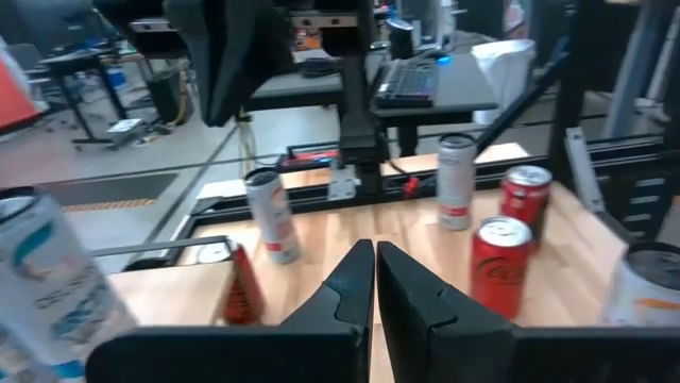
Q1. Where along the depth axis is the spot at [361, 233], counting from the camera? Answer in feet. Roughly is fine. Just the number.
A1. 2

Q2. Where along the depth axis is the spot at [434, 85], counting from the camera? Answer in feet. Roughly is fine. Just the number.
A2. 4

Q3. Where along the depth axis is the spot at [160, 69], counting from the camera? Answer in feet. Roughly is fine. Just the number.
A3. 13

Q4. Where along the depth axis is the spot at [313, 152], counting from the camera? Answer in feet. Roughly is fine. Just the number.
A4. 6

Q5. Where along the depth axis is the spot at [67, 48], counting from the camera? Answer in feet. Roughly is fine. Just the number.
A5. 11

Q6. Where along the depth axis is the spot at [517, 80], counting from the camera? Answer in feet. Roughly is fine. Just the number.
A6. 10

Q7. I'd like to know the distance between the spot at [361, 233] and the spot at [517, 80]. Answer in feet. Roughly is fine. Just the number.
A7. 10

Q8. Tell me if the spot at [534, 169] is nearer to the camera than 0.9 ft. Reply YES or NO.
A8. NO

